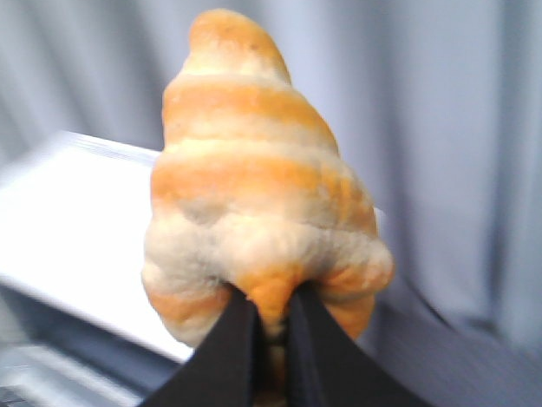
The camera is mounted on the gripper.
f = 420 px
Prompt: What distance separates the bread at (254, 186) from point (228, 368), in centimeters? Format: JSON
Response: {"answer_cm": 4}

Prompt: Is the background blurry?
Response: Yes, it's blurry

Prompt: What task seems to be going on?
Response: A dark gripper seems to be picking up or holding a croissant-like item.

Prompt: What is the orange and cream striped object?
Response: A croissant-shaped bread, possibly a toy

